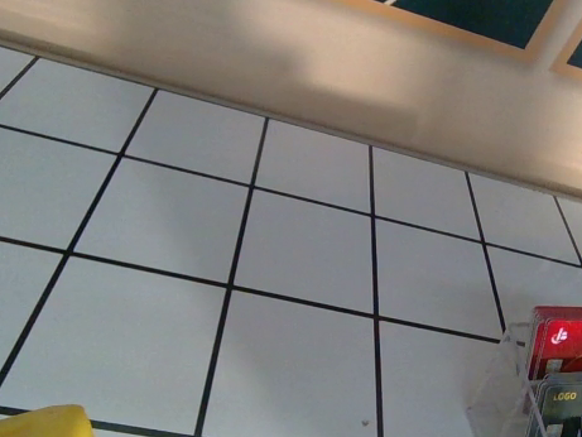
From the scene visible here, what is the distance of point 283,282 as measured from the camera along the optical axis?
336 mm

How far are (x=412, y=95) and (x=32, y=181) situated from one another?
0.33 meters

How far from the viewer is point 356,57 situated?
0.46 m

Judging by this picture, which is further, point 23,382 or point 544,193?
point 544,193

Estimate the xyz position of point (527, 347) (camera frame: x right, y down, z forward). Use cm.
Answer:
(13.1, 7.2, 26.3)

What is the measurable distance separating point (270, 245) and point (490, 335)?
0.17 m

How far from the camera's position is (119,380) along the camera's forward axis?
0.26 m

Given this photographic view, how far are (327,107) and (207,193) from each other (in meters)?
0.18

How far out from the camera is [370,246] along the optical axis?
1.243 ft

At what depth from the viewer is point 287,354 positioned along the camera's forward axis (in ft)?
0.97

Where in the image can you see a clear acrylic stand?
(513, 432)

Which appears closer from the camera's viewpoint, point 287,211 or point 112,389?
point 112,389

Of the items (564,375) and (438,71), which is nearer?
(564,375)

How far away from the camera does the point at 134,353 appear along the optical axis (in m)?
0.28

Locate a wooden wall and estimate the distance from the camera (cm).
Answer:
[346,65], 46.7 cm

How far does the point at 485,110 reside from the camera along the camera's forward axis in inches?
18.98

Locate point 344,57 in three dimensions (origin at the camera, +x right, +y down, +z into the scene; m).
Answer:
(0.049, -0.147, 0.463)

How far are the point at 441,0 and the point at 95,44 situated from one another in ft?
1.02

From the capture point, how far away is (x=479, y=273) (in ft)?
1.27
